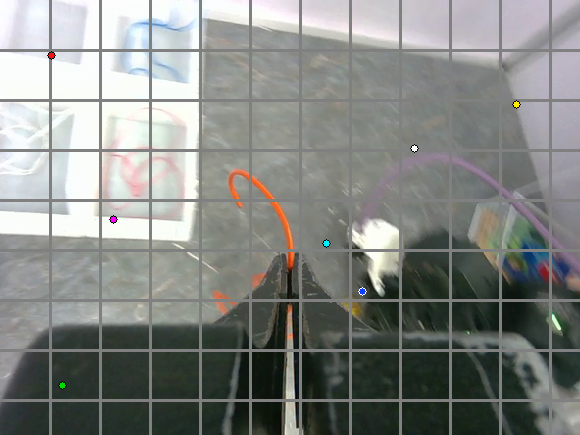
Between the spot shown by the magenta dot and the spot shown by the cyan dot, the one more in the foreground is the spot shown by the magenta dot.
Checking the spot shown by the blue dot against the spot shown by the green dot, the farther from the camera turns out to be the spot shown by the blue dot.
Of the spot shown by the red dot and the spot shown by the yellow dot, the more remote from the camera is the spot shown by the yellow dot.
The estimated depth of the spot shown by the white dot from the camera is 26.0 in.
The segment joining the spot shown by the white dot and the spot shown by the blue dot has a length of 13.5 in.
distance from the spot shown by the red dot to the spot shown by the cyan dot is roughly 18.1 in
